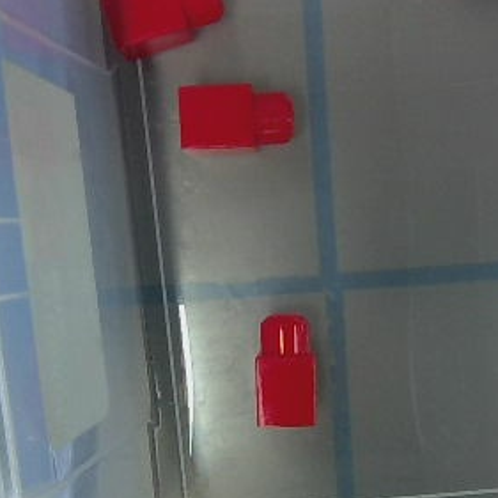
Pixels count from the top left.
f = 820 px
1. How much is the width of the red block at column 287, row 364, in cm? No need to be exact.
3 centimeters
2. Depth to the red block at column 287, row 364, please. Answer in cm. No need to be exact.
42 centimeters
